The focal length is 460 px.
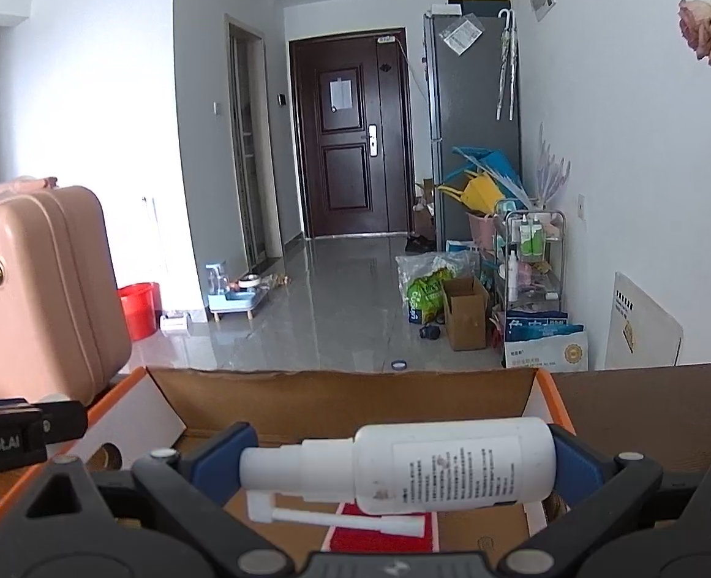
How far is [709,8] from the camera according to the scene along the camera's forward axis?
24.1 centimetres

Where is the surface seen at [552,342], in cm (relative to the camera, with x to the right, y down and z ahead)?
(67.0, 17.9, 144.8)

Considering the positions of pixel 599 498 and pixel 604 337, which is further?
pixel 604 337

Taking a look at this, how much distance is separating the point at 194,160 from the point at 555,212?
2.111 m

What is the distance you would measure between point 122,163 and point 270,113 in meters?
1.681

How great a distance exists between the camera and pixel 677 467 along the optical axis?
0.860 feet

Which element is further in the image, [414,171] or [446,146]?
[414,171]

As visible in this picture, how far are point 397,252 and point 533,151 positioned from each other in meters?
1.861

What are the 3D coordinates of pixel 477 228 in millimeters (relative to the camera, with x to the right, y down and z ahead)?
(689, -351, 2527)

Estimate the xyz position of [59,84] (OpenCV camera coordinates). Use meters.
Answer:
(-2.042, -1.414, 2.392)

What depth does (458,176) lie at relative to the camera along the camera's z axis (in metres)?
2.572

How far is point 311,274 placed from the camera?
11.822 feet

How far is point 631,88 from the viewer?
0.979 meters

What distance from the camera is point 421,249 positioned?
3.709 meters

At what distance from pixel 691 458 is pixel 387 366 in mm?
1820

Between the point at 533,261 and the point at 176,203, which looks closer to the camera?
the point at 533,261

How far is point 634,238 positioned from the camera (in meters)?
1.074

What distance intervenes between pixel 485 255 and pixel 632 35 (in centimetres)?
157.0

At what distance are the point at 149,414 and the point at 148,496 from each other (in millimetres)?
310

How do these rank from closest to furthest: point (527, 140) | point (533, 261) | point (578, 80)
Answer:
point (578, 80) < point (533, 261) < point (527, 140)

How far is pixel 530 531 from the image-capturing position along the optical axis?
0.778 feet

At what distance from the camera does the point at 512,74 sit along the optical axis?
8.018 feet

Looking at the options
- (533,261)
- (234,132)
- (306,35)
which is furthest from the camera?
(306,35)
